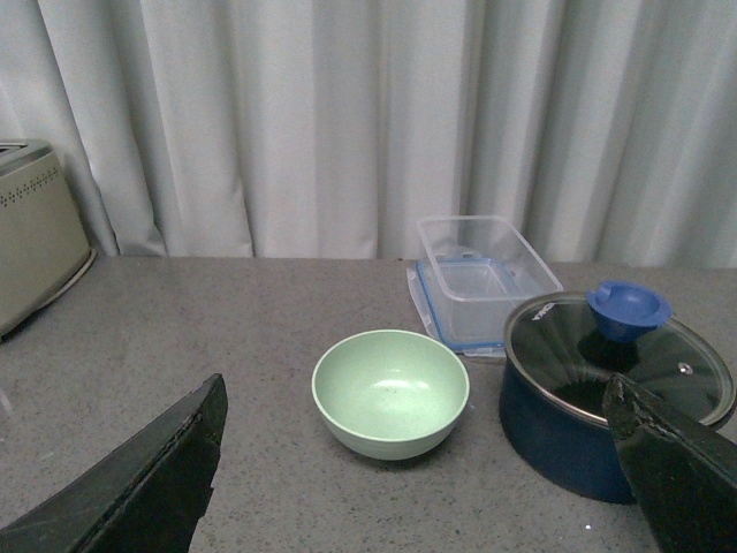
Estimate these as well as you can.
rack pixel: No rack in this image
